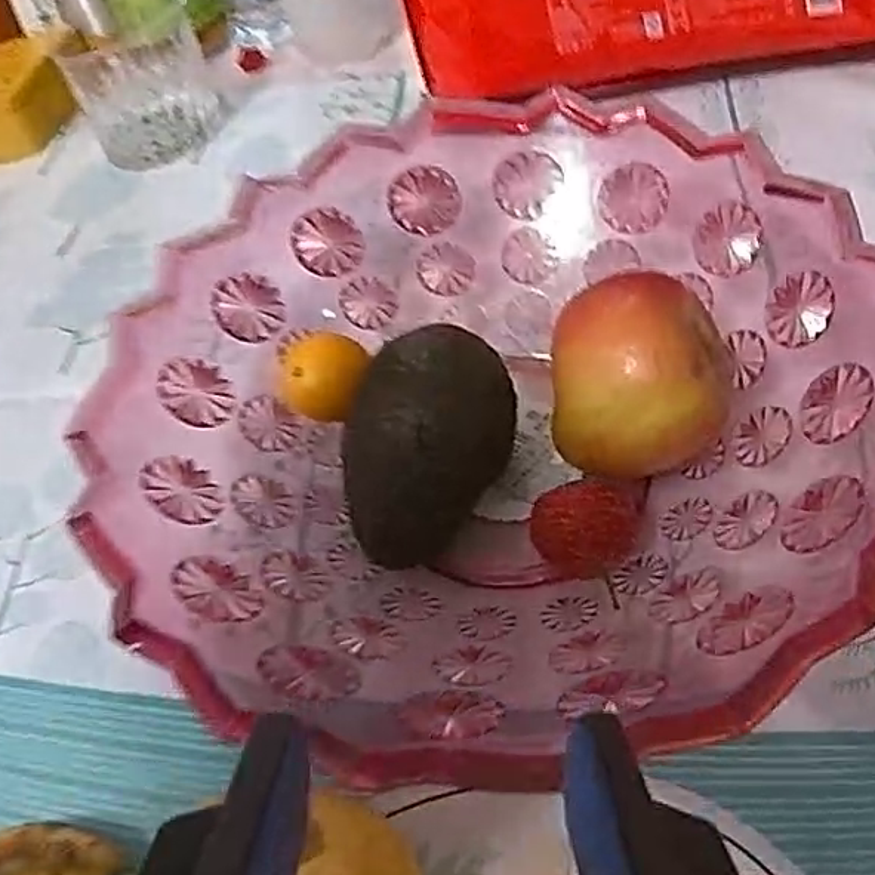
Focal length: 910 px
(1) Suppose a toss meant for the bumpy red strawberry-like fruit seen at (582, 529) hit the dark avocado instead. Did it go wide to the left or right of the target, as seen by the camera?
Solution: left
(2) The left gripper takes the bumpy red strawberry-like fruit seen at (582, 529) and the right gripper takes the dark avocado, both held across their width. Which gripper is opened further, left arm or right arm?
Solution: right arm
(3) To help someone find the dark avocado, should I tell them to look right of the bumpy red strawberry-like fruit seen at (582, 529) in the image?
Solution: no
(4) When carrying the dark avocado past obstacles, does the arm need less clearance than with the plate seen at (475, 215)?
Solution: yes
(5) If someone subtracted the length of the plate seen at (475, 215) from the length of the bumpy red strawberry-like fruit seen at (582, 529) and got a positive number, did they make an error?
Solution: yes
